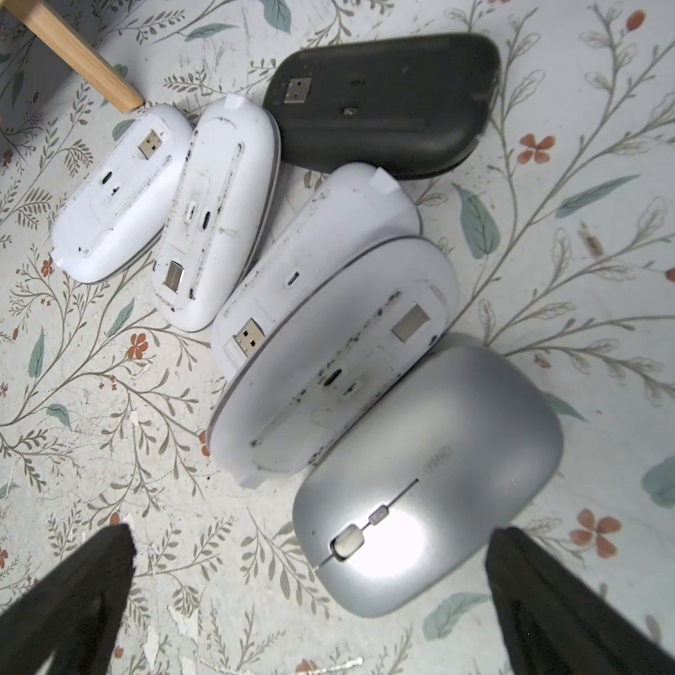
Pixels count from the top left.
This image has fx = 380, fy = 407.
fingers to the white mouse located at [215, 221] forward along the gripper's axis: 12.1 cm.
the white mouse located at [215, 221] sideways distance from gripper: Left 4.8 cm.
